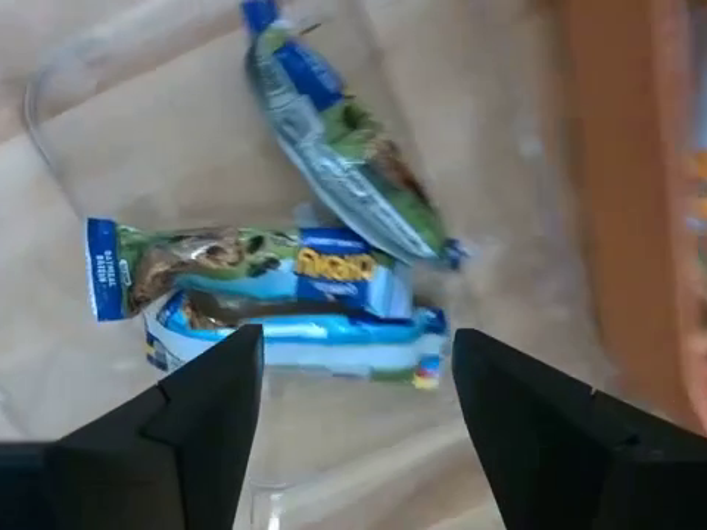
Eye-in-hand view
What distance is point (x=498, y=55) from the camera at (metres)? Looks like 0.20 metres.
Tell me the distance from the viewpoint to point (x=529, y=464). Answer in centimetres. 8 centimetres.
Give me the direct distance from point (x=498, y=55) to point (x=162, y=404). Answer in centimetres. Straight line: 20 centimetres.
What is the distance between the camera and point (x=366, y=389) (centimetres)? The camera is 23 centimetres from point (x=366, y=389).
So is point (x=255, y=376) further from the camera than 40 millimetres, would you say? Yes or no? yes
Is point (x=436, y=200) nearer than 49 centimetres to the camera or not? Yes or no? yes
